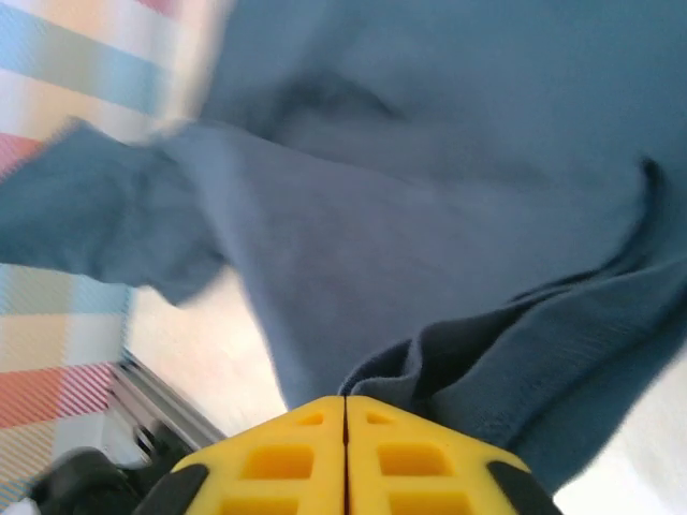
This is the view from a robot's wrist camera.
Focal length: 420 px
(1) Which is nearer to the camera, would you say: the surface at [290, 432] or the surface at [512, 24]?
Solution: the surface at [290, 432]
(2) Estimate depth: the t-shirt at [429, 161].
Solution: approx. 293mm
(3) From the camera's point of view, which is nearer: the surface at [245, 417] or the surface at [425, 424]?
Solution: the surface at [425, 424]
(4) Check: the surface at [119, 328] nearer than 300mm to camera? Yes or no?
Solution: no
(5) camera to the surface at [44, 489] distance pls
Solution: approx. 417mm
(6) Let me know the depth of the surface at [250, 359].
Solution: approx. 430mm
